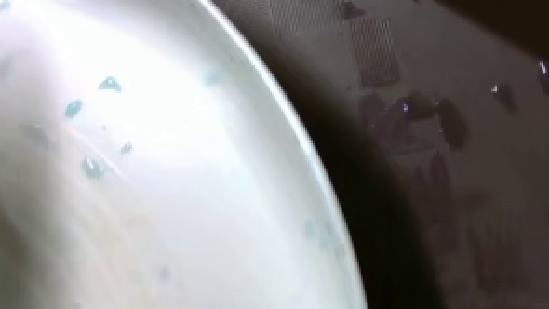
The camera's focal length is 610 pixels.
Q: Which sits closer to the camera, the spot at pixel (501, 129) or the plate at (60, 201), in this frame?
A: the spot at pixel (501, 129)
Q: Tell me how far into the scene the spot at pixel (136, 116) sits, measured from the camera. (Unit: meters)
A: approx. 0.113m
Q: The spot at pixel (434, 211) nearer to the lens than the spot at pixel (4, 296)?
A: yep
Q: What depth would a depth sensor at the camera report for the spot at pixel (358, 40) in meters?
A: approx. 0.105m
Q: From where this photo was taken, how far away is the spot at pixel (352, 75) in meters?
A: approx. 0.105m
Q: what depth is the spot at pixel (138, 101) at
(Unit: meters)
A: approx. 0.112m
